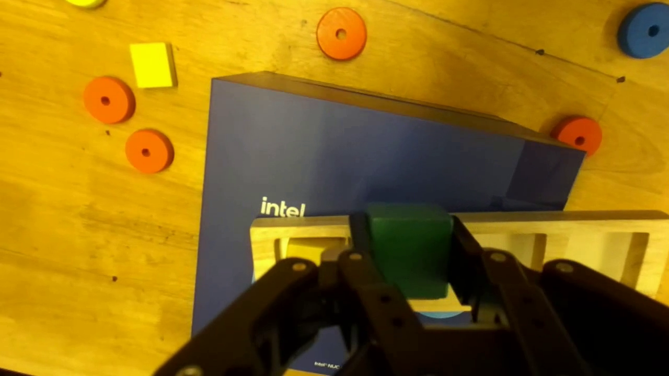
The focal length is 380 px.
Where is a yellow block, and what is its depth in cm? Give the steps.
Position in the image: (152, 54)
Opposite edges: (151, 43), (155, 87)
Apparent size = √((155 − 151)² + (87 − 43)²) = 44 px
Real size ≈ 3.2 cm
Distance from the camera = focal length × real size / apparent size = 380 × 3.2 / 44 = 27.6 cm
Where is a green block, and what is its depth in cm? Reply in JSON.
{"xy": [410, 227], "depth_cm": 14.9}
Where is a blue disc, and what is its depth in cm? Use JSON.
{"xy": [644, 26], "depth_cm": 27.5}
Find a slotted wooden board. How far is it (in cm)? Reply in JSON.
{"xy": [616, 241], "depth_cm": 20.4}
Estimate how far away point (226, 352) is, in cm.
8.5
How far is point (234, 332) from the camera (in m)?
0.09
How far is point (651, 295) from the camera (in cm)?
20.5
